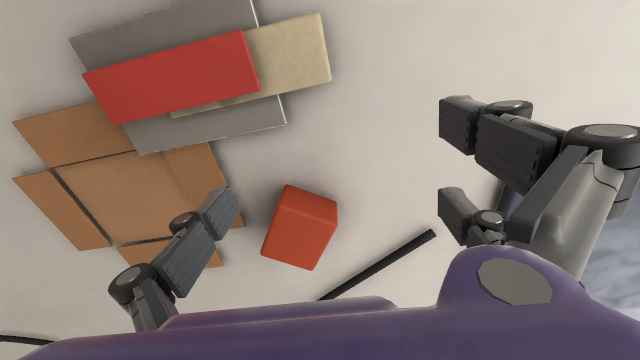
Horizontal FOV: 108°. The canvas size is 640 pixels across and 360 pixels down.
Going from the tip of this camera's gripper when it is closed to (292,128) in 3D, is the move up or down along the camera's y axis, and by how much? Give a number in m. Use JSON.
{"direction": "up", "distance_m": 0.049}

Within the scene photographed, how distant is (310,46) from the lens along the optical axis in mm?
168

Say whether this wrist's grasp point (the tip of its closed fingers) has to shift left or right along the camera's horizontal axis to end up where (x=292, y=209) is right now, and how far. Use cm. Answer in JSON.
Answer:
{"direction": "left", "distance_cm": 3.1}

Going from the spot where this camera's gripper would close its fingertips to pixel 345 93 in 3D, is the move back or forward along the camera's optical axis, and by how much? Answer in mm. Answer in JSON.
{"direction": "forward", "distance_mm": 54}

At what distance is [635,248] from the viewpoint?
246mm

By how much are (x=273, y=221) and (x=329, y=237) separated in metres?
0.055

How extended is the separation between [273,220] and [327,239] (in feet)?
0.179

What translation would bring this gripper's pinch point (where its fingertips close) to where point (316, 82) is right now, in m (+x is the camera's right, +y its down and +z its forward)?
(-0.009, -0.076, 0.033)

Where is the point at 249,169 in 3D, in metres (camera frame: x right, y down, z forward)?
(-0.072, -0.011, 0.241)

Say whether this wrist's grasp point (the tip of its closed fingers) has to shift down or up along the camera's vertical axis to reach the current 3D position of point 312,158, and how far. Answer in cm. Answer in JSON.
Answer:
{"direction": "up", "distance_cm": 2.2}

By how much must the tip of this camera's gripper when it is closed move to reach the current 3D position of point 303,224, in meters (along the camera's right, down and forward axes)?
(-0.022, 0.040, 0.071)

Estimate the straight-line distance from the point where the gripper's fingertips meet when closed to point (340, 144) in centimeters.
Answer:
8.5

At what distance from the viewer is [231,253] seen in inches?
11.81

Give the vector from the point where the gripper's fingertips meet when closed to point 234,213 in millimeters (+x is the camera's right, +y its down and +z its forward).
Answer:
(-61, 20, 4)

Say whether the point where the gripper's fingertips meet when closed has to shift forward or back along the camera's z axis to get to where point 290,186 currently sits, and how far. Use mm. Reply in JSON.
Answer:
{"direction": "forward", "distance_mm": 94}

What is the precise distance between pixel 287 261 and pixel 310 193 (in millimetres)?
74

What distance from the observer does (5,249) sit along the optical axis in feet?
1.044

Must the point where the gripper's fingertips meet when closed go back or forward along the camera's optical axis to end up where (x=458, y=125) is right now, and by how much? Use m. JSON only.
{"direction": "back", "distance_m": 0.042}

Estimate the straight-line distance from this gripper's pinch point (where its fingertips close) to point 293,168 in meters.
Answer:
0.098

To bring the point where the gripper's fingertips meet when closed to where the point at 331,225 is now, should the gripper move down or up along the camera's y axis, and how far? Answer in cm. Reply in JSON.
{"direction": "down", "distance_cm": 4.1}
